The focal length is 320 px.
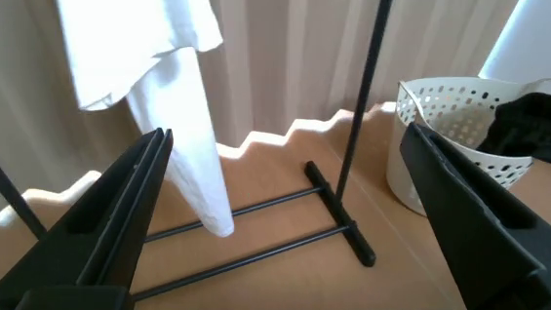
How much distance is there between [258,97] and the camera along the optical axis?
1164 mm

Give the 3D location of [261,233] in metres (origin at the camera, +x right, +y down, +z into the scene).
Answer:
(-0.042, 0.244, 0.985)

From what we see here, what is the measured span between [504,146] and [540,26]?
0.781 metres

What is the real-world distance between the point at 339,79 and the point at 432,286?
2.484 ft

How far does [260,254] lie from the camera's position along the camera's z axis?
915 millimetres

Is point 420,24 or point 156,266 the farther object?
point 420,24

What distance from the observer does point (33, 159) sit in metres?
0.993

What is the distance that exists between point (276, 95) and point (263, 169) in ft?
0.919

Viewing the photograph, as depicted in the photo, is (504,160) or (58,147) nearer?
(504,160)

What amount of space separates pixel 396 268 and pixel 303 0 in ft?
2.744

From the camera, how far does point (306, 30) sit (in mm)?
1039

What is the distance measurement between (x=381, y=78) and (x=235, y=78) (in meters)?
0.614

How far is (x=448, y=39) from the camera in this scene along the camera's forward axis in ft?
4.268

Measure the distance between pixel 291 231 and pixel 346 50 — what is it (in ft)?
2.188

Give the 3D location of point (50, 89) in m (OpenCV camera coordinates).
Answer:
(-0.644, -0.188, 0.870)

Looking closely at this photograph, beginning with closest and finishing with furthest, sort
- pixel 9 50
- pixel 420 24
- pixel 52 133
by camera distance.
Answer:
pixel 9 50 → pixel 52 133 → pixel 420 24

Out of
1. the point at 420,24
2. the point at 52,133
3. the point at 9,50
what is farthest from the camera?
the point at 420,24

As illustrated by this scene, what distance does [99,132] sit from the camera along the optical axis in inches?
39.65

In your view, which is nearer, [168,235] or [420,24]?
[168,235]

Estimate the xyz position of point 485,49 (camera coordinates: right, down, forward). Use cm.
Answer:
(94.3, -47.7, 143.8)

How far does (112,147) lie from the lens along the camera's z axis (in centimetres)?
106.2

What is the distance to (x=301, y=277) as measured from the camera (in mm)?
879

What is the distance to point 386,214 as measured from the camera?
1047mm
